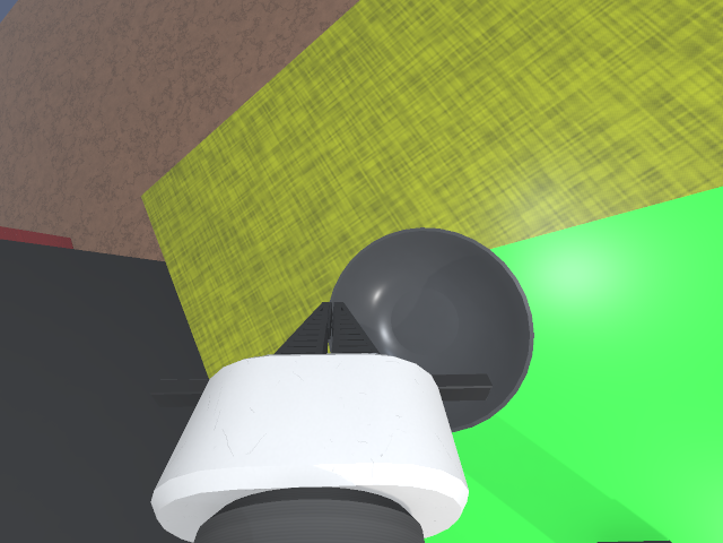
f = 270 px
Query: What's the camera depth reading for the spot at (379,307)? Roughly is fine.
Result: 298 mm
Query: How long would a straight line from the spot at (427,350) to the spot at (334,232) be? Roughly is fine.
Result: 175 mm
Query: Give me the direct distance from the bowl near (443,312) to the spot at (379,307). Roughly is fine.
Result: 69 mm
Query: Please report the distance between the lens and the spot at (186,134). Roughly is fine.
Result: 1628 mm
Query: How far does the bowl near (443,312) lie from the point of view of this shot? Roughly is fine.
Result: 281 mm
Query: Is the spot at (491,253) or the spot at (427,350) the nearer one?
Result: the spot at (491,253)
